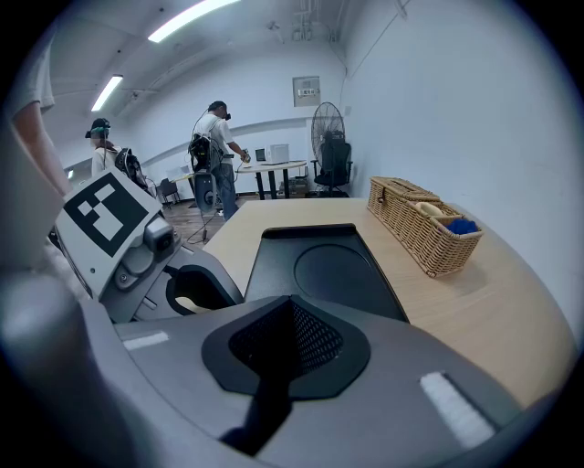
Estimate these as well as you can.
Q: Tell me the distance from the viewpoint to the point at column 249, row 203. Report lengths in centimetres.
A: approx. 53 centimetres
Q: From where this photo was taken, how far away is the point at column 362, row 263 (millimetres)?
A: approx. 143 millimetres
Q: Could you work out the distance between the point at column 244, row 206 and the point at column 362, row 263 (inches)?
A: approx. 18 inches
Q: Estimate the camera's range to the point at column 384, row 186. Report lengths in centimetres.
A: approx. 31 centimetres
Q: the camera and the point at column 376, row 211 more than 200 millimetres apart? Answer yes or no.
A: yes
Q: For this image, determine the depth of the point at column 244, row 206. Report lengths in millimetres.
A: approx. 508 millimetres
